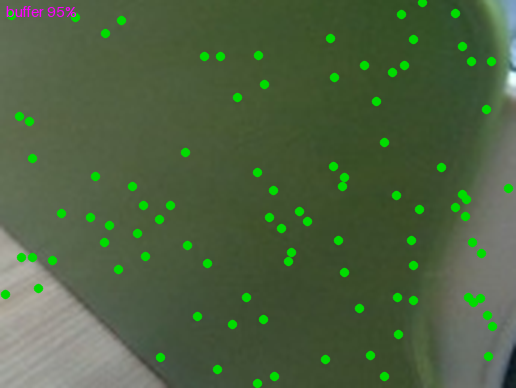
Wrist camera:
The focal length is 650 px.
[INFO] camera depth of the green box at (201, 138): 4.3 in
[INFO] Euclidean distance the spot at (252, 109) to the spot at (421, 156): 1.0 in
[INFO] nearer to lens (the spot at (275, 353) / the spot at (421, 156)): the spot at (421, 156)
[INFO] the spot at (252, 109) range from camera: 3.9 in
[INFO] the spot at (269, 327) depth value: 4.8 in
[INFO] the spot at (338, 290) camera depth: 4.1 in
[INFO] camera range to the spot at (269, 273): 4.5 in
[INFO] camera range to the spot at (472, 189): 3.1 in
